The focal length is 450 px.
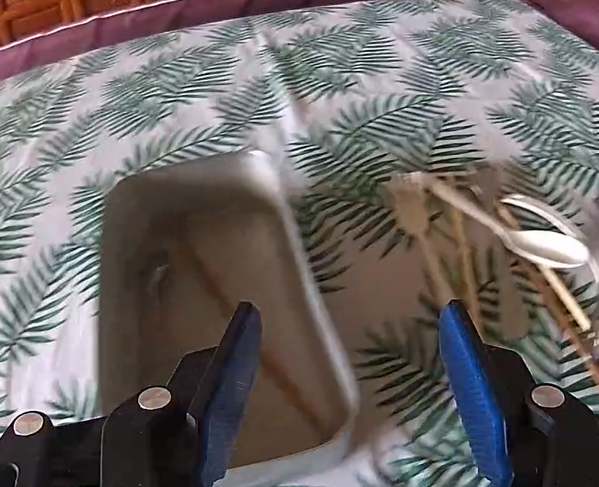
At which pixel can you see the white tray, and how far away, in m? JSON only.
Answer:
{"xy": [281, 215], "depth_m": 0.333}

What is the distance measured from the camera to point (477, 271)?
29.1 centimetres

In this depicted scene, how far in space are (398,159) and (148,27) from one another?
2.695 feet

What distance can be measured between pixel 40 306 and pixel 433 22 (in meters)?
0.609

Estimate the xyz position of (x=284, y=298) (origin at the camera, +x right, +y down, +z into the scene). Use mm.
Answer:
(-10, 35, 287)

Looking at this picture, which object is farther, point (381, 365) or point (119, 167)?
point (119, 167)

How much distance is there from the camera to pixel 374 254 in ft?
1.009

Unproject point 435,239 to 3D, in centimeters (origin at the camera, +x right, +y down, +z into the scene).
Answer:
(9.8, -0.2, 31.3)

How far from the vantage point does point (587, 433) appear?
63mm

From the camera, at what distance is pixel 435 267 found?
290 millimetres

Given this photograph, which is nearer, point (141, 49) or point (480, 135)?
point (480, 135)

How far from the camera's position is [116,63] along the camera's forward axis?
1.802 feet

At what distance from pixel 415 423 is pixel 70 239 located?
0.294m

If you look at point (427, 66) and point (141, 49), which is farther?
point (141, 49)

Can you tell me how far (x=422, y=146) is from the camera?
384 mm

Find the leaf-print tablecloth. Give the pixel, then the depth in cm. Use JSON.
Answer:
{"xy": [424, 56], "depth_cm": 50.1}

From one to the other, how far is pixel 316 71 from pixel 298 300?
1.015 ft

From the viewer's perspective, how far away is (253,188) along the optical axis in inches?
12.81

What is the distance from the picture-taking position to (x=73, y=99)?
19.44 inches
